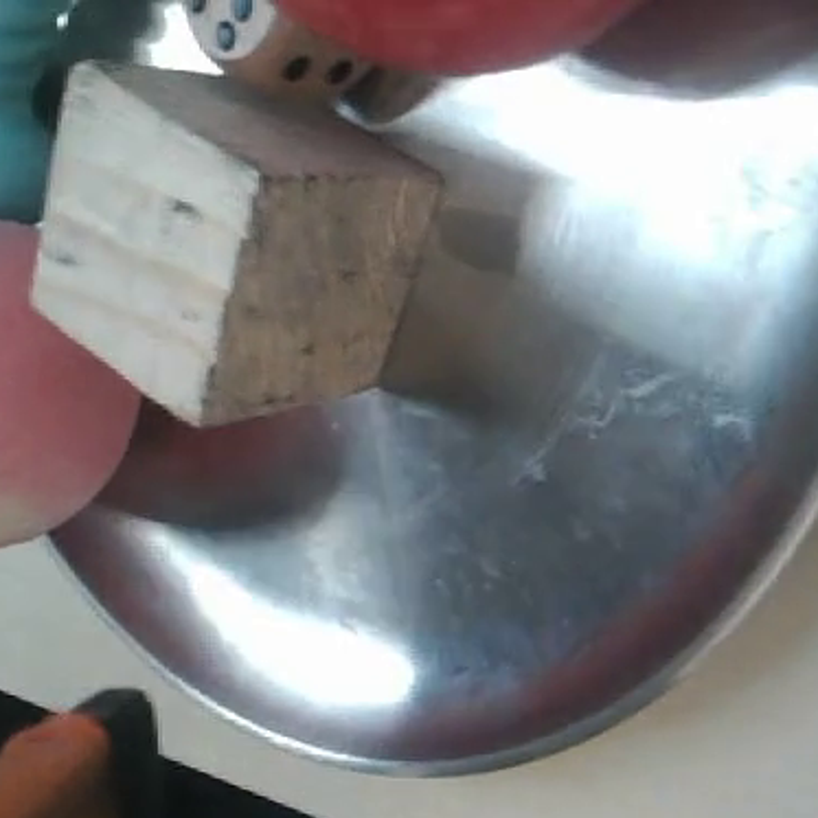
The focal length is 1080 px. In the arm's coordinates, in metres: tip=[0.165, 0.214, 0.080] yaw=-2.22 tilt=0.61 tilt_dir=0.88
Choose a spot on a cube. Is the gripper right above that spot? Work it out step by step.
Cube: pixel (224, 244)
Where the gripper would land: (780, 557)
Error right in the image ≈ -0.094 m
Error up in the image ≈ 0.046 m
Image right, in the arm's axes = (cos(yaw), sin(yaw)) = (cos(-2.22), sin(-2.22)) = (-0.605, -0.797)
Image up, in the arm's axes = (-sin(yaw), cos(yaw)) = (0.797, -0.605)
Move = error right · image right + error up · image up = -0.094 · (-0.605, -0.797) + 0.046 · (0.797, -0.605) = (0.094, 0.047) m
Target = tip + move = (0.165, 0.214) + (0.094, 0.047) = (0.259, 0.261) m
Distance to move = √(0.094² + 0.047²) = 0.105 m
Lined up (within 0.02 m)? 0.105 ≥ 0.02, so no
